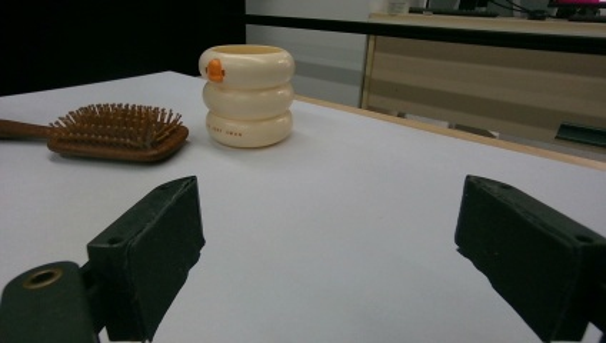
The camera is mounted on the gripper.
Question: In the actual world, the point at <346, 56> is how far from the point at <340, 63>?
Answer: That's roughly 0.04 m.

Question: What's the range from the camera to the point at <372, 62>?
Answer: The camera is 1.45 m from the point at <372, 62>.

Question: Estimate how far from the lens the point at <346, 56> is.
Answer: The depth is 1.48 m.

